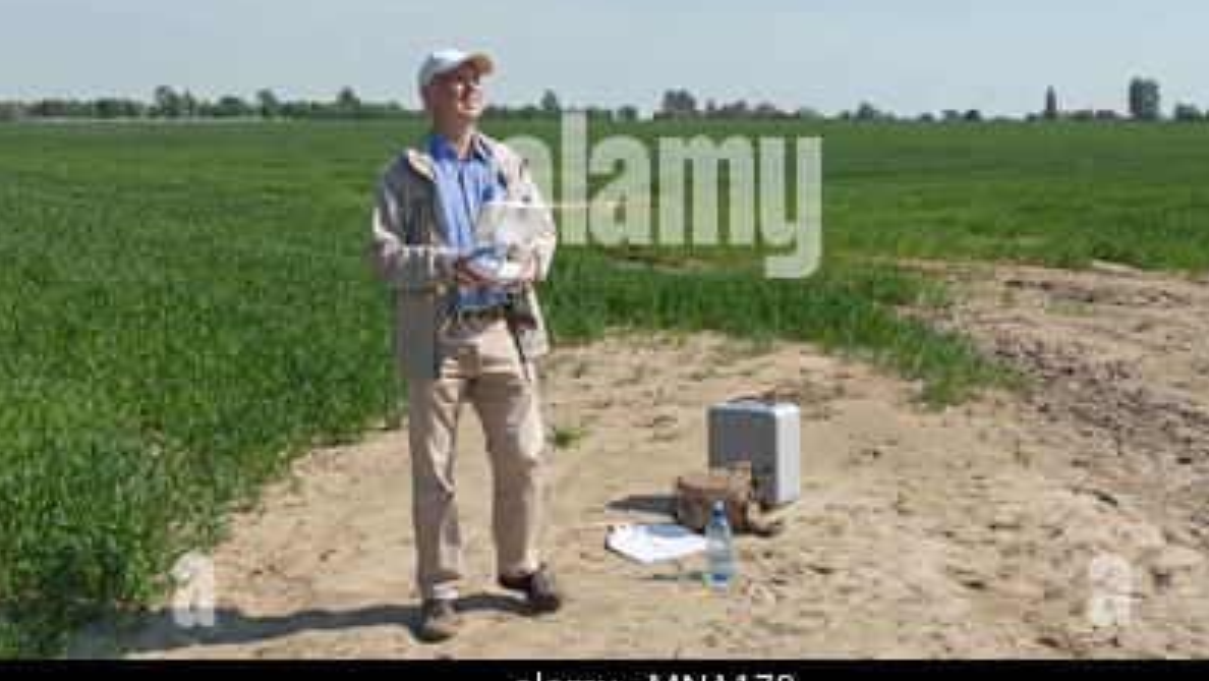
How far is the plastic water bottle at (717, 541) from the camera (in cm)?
489.1
